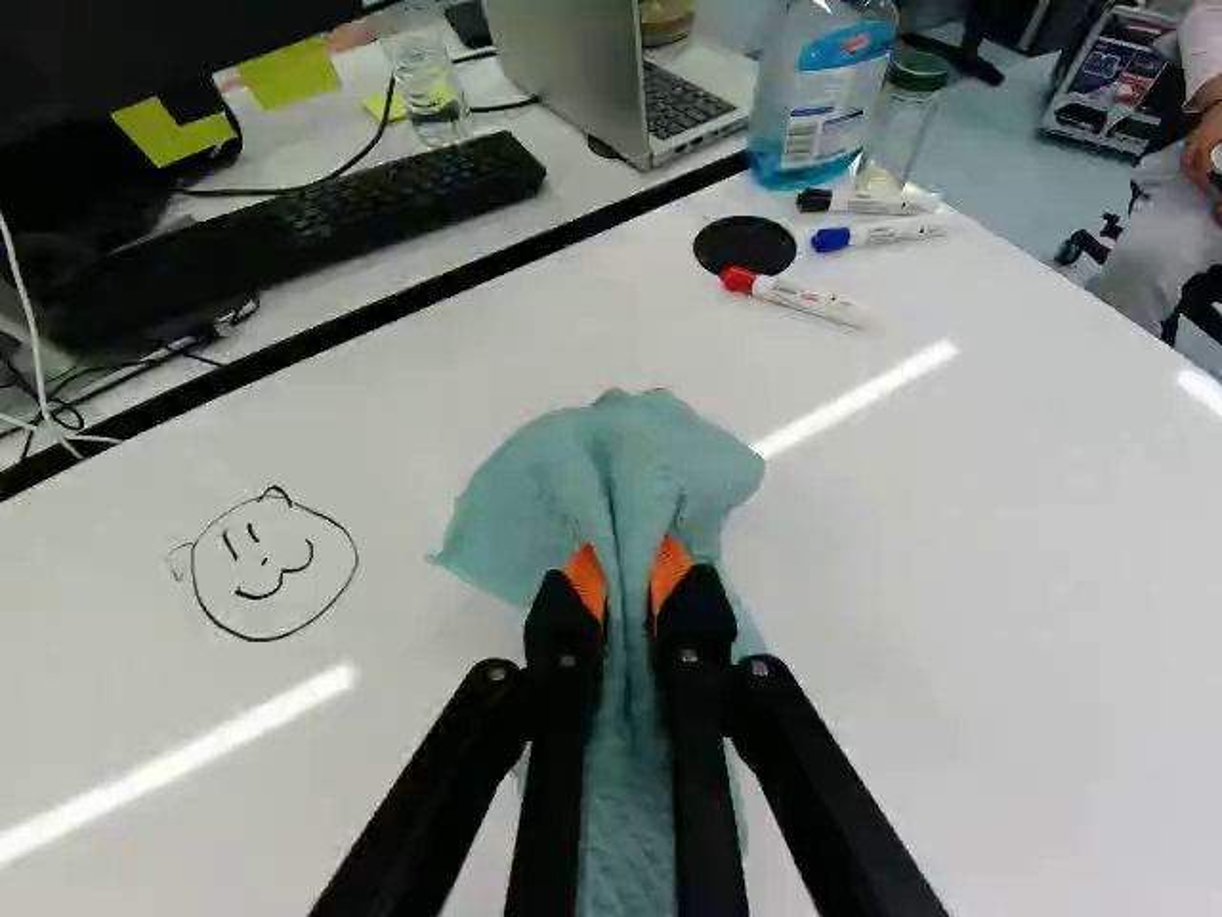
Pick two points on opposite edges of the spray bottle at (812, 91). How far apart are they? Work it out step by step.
True size ≈ 10.9 cm
Edges: (756, 80), (876, 104)
Size in pixels = √((876 − 756)² + (104 − 80)²) = 122 px
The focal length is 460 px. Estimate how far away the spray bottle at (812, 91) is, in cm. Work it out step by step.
Distance = focal length × true size / size in pixels = 460 × 10.9 / 122 = 41.1 cm
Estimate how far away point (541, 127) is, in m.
0.527
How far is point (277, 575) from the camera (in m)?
0.286
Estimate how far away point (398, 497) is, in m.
0.309
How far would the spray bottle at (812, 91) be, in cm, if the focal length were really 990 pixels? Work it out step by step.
Distance = focal length × true size / size in pixels = 990 × 10.9 / 122 = 88.5 cm
